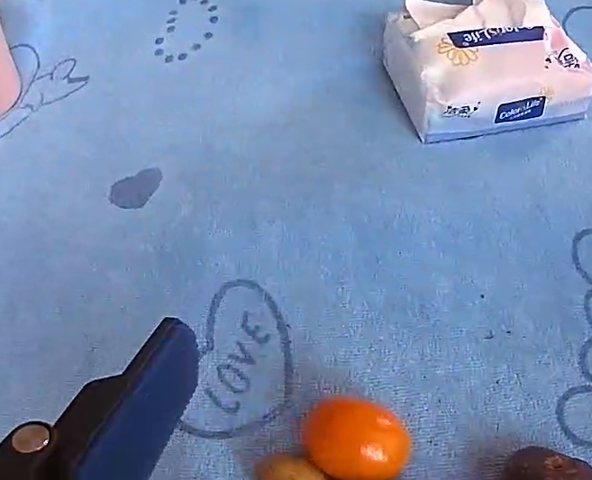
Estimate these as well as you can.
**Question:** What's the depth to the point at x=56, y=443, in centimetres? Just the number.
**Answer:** 7.7

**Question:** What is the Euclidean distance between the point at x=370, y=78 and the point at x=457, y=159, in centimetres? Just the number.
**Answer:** 9.6

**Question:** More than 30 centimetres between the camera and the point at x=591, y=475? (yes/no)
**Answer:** No

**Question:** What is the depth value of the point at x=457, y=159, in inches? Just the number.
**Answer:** 12.6

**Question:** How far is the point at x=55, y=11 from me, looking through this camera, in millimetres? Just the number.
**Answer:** 431

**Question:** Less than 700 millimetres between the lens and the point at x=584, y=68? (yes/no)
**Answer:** Yes

